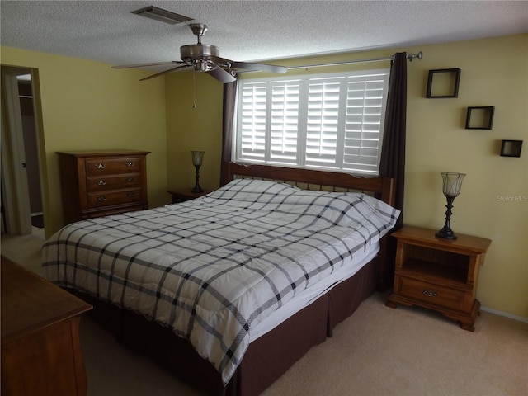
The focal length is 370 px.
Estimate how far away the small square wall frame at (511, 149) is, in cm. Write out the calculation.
Edges: (500, 148), (521, 148)
True size ~ 16.9 cm
Size in the image = 521 - 500 = 21 px
Depth = focal length * true size / size in the image = 370 * 16.9 / 21 = 297.8 cm
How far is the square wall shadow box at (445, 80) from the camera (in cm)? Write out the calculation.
Edges: (426, 83), (459, 83)
True size ~ 28.4 cm
Size in the image = 459 - 426 = 33 px
Depth = focal length * true size / size in the image = 370 * 28.4 / 33 = 318.4 cm
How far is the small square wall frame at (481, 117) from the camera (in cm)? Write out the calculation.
Edges: (465, 118), (493, 117)
True size ~ 22.9 cm
Size in the image = sqrt((493 - 465)**2 + (118 - 117)**2) = 28 px
Depth = focal length * true size / size in the image = 370 * 22.9 / 28 = 302.6 cm
